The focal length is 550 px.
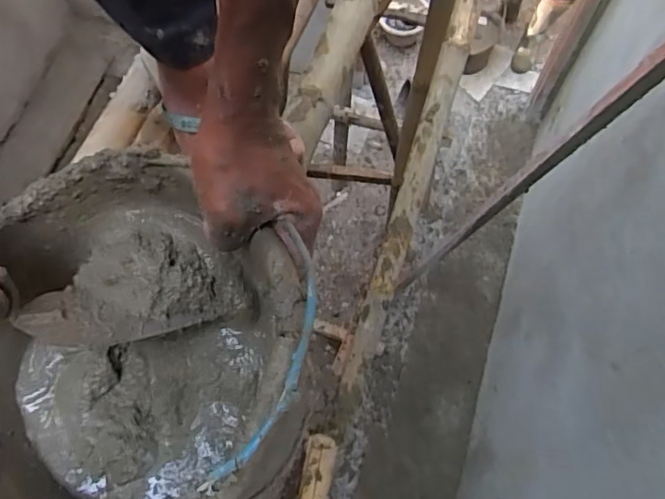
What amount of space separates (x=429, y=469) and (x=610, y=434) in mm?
1308

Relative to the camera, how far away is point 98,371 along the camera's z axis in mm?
458

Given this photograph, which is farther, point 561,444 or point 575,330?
point 575,330

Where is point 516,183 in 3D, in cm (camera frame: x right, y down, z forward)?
(47.0, -17.2, 144.6)

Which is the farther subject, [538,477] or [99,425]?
[538,477]

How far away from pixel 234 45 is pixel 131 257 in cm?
19.5

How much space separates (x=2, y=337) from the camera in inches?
17.80

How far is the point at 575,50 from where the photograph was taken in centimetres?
232.9

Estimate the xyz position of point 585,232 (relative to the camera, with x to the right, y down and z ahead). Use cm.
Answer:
(69.5, -4.9, 156.5)

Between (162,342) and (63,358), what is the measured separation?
87 mm

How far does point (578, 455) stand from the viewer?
1.13 meters

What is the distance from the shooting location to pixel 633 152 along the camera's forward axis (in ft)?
4.49

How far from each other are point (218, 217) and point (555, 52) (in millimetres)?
2586

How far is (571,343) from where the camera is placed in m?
1.45

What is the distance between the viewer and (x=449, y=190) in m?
2.82

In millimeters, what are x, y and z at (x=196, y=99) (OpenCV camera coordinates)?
(-155, -169, 606)

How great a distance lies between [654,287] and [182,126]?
922 millimetres

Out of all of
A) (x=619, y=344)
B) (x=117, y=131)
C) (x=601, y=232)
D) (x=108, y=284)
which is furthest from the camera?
(x=601, y=232)

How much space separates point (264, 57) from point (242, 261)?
189mm

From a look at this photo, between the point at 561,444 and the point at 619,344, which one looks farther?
the point at 561,444

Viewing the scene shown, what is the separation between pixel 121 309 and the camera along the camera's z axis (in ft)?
1.35

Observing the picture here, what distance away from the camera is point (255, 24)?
30.4cm

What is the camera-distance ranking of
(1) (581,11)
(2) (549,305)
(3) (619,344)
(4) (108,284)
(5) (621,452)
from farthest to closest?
(1) (581,11)
(2) (549,305)
(3) (619,344)
(5) (621,452)
(4) (108,284)
